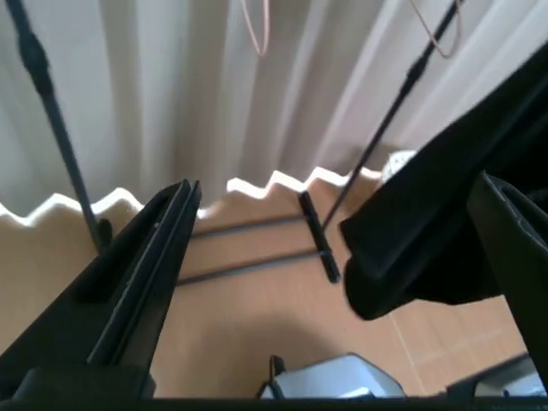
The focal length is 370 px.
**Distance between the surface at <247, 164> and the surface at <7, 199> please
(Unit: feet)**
Measured in 3D, the distance from the surface at <247, 164> to the surface at <7, 199> is 2.5 feet.

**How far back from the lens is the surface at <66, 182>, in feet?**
The surface at <66, 182> sits 4.2 feet from the camera.

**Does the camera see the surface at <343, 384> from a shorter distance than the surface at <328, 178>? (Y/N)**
Y.

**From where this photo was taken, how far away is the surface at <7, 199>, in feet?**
The surface at <7, 199> sits 4.1 feet from the camera.

